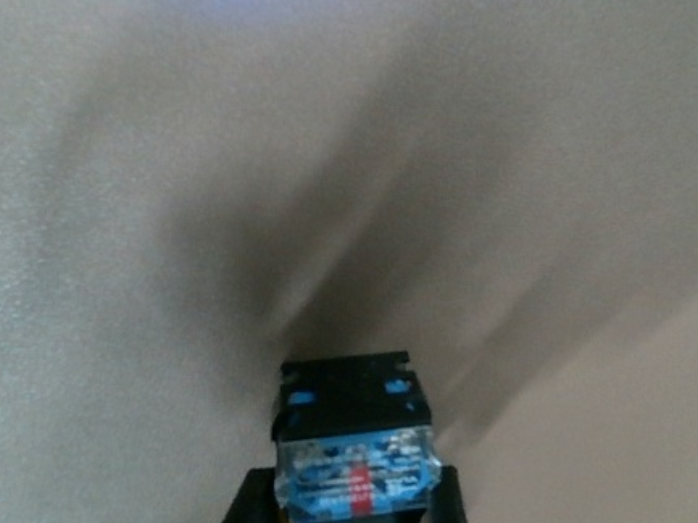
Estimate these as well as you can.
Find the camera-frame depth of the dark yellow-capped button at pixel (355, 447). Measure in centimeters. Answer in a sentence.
In this image, the depth of the dark yellow-capped button at pixel (355, 447) is roughly 13.5 centimeters.
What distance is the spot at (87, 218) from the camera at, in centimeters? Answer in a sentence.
The spot at (87, 218) has a depth from the camera of 13.5 centimeters.
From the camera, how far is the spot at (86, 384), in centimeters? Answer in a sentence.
Relative to the camera, the spot at (86, 384) sits at a depth of 15.4 centimeters.
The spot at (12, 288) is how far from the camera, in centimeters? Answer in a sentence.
The spot at (12, 288) appears at a camera distance of 14.1 centimeters.
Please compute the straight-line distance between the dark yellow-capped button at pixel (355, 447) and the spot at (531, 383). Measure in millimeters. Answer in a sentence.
From the dark yellow-capped button at pixel (355, 447) to the spot at (531, 383) it is 57 millimeters.
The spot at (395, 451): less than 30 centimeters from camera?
yes
